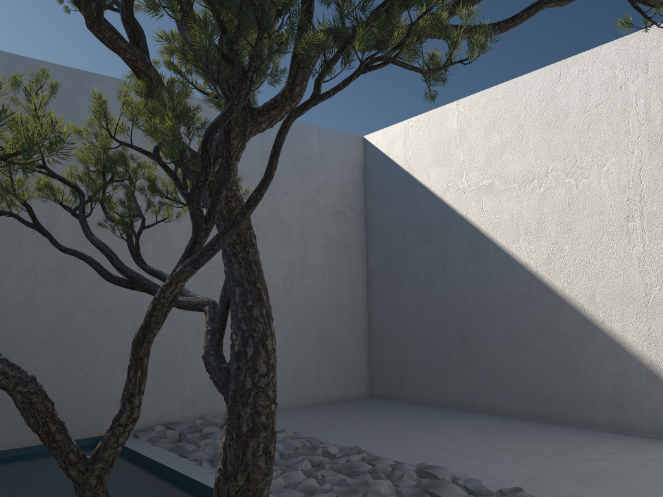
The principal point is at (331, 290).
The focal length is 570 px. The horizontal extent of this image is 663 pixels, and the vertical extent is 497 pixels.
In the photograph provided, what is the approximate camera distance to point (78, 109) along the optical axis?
4.29 m

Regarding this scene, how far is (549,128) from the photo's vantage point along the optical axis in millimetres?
4420

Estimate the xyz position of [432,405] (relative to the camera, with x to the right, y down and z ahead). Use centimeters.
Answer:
(93, 107, 531)

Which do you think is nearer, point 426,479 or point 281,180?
point 426,479

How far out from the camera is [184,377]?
471 centimetres

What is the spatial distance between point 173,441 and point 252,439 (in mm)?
2604

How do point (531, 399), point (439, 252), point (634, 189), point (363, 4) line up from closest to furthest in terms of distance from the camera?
point (363, 4) < point (634, 189) < point (531, 399) < point (439, 252)

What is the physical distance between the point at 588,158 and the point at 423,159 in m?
1.63

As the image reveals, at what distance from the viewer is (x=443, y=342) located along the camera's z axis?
5.21 metres

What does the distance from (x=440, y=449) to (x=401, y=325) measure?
2.11 meters

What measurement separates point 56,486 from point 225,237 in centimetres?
261

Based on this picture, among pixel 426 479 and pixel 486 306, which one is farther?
pixel 486 306

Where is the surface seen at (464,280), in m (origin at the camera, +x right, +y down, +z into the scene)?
(1.17, -0.08, 5.04)

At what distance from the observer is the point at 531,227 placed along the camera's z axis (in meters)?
4.53

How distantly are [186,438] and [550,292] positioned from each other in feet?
9.58

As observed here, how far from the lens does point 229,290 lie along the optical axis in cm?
182

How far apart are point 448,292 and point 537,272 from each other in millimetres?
900

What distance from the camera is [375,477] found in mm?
2980

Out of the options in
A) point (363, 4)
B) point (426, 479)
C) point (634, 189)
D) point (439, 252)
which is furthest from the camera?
point (439, 252)

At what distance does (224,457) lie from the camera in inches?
64.7

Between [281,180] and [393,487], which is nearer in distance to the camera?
[393,487]

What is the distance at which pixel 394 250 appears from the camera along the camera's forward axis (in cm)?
571

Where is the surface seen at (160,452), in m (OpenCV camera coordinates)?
(-1.10, 1.05, 3.70)
